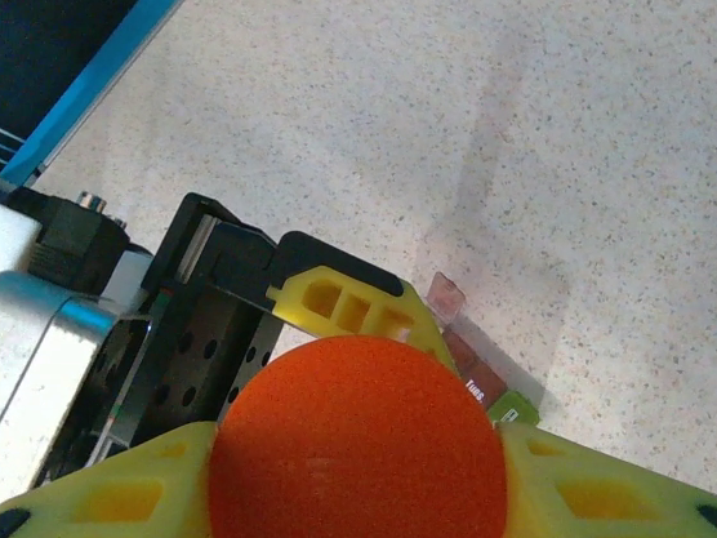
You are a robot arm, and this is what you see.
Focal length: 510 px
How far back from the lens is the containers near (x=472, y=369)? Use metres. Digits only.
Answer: 0.36
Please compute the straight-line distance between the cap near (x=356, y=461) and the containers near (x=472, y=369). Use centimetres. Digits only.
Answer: 29
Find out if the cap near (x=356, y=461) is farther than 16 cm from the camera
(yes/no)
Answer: No.
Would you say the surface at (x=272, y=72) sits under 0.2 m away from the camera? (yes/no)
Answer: No.
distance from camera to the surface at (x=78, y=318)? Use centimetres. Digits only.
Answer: 9
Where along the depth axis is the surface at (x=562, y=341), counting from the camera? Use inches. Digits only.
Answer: 14
